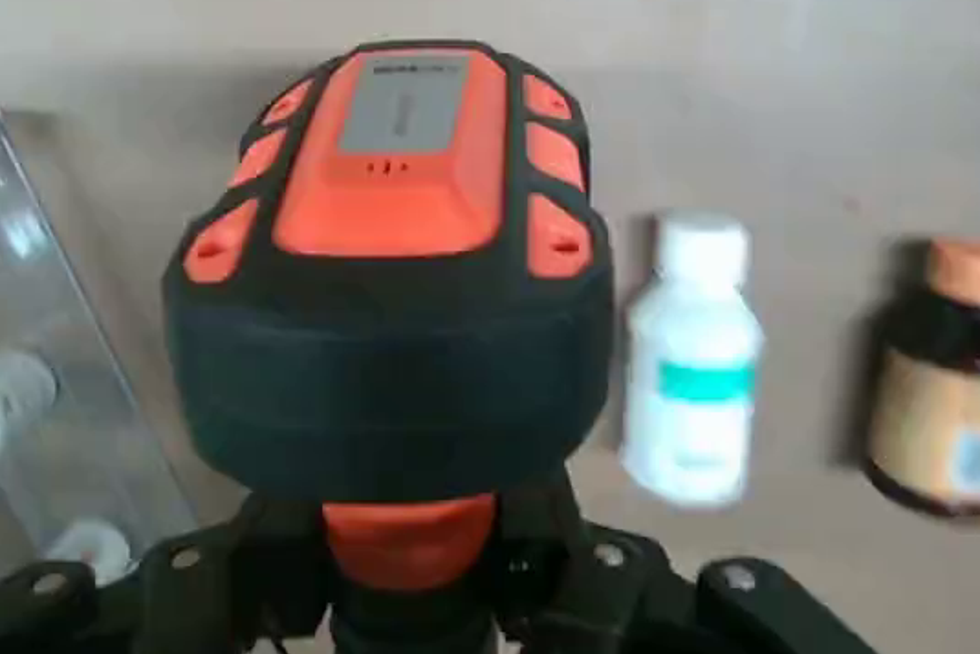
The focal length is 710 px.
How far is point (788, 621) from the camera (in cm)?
8.6
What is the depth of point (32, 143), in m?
0.263
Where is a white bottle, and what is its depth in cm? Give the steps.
Location: (695, 363)
Opposite edges: (673, 504), (707, 224)
Span in pixels = sqrt((707 - 673)^2 + (504 - 224)^2) = 282 px
Physical span: about 10.2 cm
Depth = focal length * physical span / span in pixels = 710 * 10.2 / 282 = 25.7 cm
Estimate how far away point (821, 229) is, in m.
0.268
